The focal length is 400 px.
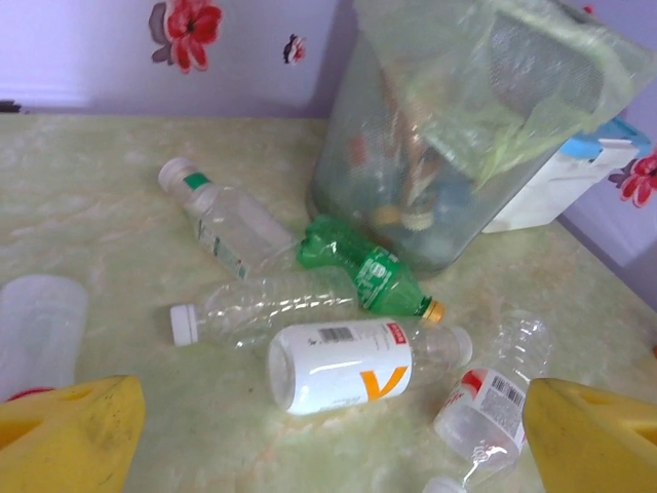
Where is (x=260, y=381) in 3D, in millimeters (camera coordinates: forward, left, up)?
(333, 57, -112)

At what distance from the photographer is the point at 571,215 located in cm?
75.4

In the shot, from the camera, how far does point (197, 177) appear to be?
40.9 centimetres

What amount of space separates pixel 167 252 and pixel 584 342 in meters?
0.507

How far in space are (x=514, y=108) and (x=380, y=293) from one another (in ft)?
0.637

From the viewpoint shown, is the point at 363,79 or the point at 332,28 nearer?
the point at 363,79

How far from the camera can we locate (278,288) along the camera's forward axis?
34.2cm

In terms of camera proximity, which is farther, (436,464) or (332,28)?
(332,28)

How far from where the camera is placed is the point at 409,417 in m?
0.355

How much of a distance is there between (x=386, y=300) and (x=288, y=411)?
0.145 meters

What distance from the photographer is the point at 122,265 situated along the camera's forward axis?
36.5 cm

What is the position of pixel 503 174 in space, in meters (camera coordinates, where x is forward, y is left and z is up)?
(0.355, -0.154, 0.064)

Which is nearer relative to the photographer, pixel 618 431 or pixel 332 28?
pixel 618 431

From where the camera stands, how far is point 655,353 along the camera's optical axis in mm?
539

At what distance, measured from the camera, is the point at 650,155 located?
2.108 feet

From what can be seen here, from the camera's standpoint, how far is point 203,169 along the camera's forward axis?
0.492 meters

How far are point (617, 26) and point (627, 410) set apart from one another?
0.814m

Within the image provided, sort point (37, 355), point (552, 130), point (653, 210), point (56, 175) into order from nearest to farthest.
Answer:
point (37, 355)
point (552, 130)
point (56, 175)
point (653, 210)

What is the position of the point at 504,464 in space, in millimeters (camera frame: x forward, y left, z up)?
(301, -132, -164)

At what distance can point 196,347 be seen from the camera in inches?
13.21

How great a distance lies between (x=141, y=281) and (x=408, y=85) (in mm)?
282

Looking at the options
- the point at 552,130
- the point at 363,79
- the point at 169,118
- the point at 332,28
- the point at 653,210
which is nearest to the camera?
the point at 552,130

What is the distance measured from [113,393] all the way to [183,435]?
0.785 feet
